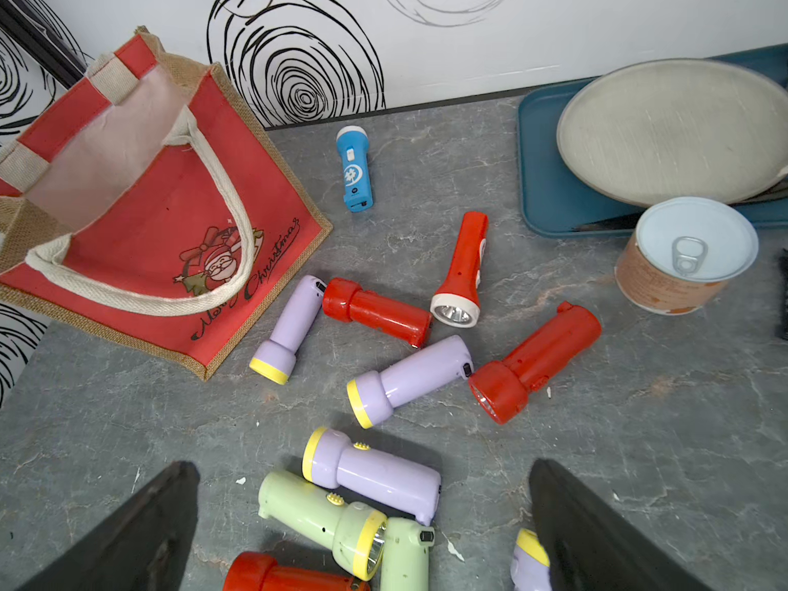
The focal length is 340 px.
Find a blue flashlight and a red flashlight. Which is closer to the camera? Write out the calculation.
Blue flashlight: pixel (353, 139), depth ≈ 49.1 cm
Red flashlight: pixel (503, 382), depth ≈ 29.2 cm
Depths: 29.2 < 49.1
Closer to the camera: red flashlight
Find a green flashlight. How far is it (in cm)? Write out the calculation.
Pixel: (312, 510)
Opposite edges: (259, 490), (382, 551)
Span in the image = √((382 - 259)² + (551 - 490)²) = 137 px
Real span ≈ 12.2 cm
Distance = focal length × real span / span in the image = 340 × 12.2 / 137 = 30.3 cm
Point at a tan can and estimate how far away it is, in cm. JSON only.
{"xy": [691, 248], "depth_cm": 27.3}
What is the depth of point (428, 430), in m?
0.332
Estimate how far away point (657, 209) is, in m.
0.293
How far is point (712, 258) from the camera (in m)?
0.265
